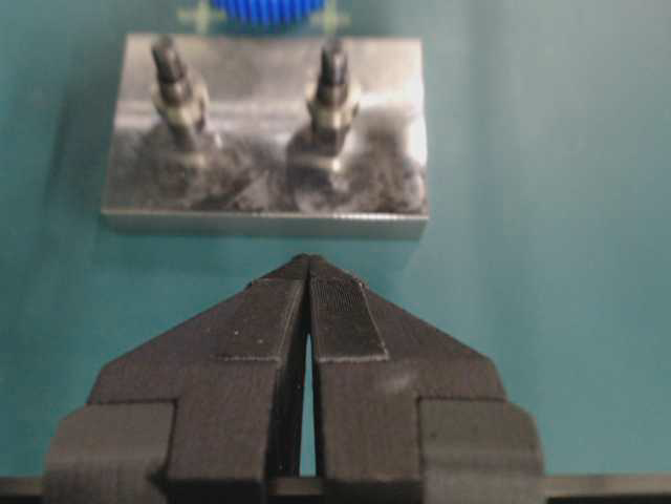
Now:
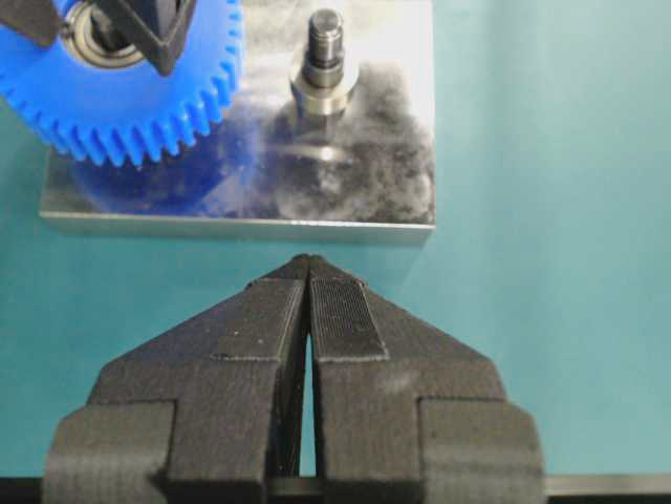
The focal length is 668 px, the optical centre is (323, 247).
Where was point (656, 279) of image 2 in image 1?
[619, 263]
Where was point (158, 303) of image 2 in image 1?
[197, 287]
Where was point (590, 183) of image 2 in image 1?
[561, 184]
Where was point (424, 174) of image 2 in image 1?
[418, 175]
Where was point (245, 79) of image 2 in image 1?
[269, 105]
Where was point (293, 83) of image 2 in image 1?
[308, 101]
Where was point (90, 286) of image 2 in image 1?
[140, 273]
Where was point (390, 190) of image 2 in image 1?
[390, 189]
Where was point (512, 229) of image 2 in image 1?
[494, 223]
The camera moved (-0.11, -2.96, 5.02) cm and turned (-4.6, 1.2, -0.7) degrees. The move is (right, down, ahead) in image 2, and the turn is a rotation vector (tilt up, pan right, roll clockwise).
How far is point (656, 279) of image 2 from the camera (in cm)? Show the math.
In image 1: (619, 263)
Lens distortion: small
Corrected for the turn = (619, 263) rotated by (4.6, -1.2, 0.7) degrees = (603, 213)
Parallax in y = 213 − 279 = -66 px
Pixels from centre = 213 − 247 = -34 px
Depth = (focal length × move down − pixels from centre × move ahead) / parallax = (668 × (-2.96) − (-34) × 5.02) / (-66) = (-1977.28 − (-170.68)) / (-66) = -1806.6 / (-66) = 27.4 cm
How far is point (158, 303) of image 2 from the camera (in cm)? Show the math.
In image 1: (197, 287)
Lens distortion: small
Corrected for the turn = (197, 287) rotated by (4.6, -1.2, 0.7) degrees = (182, 232)
Parallax in y = 232 − 303 = -71 px
Pixels from centre = 232 − 247 = -15 px
Depth = (focal length × move down − pixels from centre × move ahead) / parallax = (668 × (-2.96) − (-15) × 5.02) / (-71) = (-1977.28 − (-75.3)) / (-71) = -1901.98 / (-71) = 26.8 cm
